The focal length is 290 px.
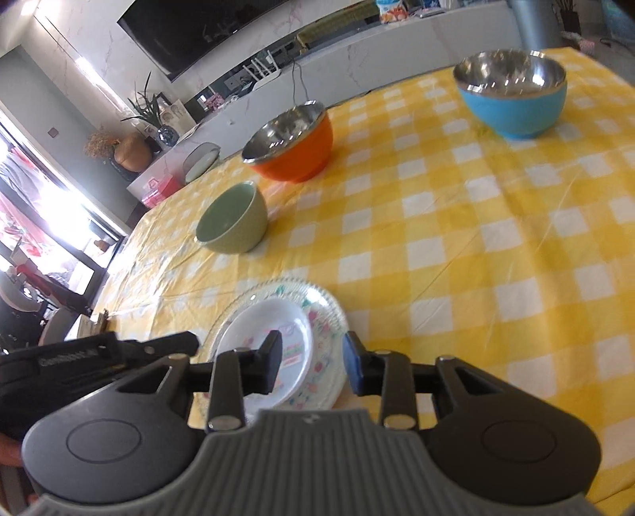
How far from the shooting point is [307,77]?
1405mm

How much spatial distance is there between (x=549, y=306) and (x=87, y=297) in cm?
288.0

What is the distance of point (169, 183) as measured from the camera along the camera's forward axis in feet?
6.548

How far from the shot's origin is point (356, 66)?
1320 millimetres

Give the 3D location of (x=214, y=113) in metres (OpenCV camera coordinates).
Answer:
(-0.671, -1.057, 1.770)

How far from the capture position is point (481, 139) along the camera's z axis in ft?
0.853

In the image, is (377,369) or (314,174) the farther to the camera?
(314,174)

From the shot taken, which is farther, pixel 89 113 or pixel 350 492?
pixel 89 113

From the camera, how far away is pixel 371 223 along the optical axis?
27.6 centimetres

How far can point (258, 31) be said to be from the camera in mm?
1379

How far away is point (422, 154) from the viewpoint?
11.57 inches

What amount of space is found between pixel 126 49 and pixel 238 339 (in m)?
2.369

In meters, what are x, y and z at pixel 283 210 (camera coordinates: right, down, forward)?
(-0.037, -0.071, 0.367)

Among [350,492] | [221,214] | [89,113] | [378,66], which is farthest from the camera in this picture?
[89,113]

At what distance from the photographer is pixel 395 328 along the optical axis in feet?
0.671

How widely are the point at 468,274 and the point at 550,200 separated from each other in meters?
0.104

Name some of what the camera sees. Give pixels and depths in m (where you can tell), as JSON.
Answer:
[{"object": "orange steel-lined bowl", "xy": [291, 145], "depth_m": 0.314}, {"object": "small white sticker plate", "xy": [256, 323], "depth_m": 0.251}, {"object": "clear patterned glass plate", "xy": [324, 316]}, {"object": "blue steel-lined bowl", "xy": [514, 92]}, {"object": "green bowl", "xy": [234, 222]}]

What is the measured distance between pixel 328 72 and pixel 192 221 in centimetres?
132.8
